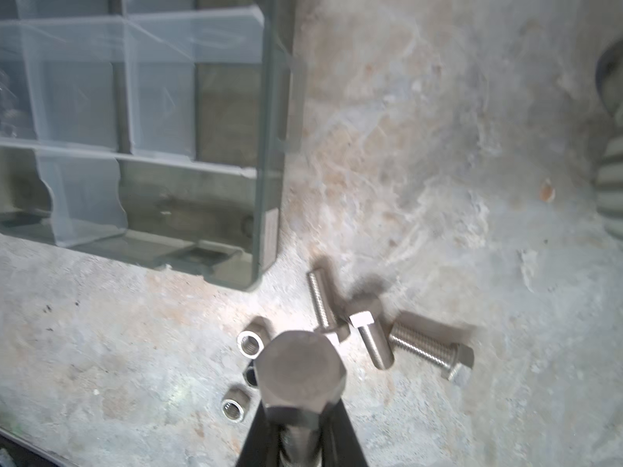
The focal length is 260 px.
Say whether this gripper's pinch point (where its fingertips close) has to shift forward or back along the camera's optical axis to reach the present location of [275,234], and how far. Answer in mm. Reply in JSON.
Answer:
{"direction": "forward", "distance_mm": 87}

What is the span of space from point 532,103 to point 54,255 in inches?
16.10

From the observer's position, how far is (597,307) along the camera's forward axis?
15.8 cm

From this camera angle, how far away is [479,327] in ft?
0.576

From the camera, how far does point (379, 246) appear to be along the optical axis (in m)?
0.182

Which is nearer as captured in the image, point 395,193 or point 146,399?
point 395,193

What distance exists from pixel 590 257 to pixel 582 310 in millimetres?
31

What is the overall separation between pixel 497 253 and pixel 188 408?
0.971 feet

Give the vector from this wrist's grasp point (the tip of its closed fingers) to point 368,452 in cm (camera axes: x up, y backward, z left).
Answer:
(-11.4, -11.9, -5.2)

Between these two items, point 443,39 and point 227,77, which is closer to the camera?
point 443,39

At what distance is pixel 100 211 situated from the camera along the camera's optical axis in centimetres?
20.3

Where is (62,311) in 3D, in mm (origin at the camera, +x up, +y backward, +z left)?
(-79, -271, 273)

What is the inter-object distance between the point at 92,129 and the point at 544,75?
29.0cm

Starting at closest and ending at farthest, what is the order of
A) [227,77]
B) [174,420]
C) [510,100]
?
1. [510,100]
2. [227,77]
3. [174,420]

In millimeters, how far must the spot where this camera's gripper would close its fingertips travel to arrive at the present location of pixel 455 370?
119

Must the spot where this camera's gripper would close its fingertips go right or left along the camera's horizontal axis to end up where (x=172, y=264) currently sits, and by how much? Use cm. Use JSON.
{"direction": "left", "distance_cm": 8.7}

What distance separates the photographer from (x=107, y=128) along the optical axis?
0.207 m

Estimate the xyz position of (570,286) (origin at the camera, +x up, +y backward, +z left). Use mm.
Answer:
(-30, -160, -153)

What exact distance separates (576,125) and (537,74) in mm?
32

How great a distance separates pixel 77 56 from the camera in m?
0.180

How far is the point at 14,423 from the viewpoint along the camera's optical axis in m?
0.337

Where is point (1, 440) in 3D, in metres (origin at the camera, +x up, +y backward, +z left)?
(-0.277, -0.338, 0.447)

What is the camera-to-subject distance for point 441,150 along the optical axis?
0.165 m

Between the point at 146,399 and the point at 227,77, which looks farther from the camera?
the point at 146,399

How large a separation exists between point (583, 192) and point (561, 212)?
0.042 feet

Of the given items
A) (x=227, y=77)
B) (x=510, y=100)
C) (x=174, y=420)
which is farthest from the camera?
(x=174, y=420)

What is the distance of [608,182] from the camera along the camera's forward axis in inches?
4.96
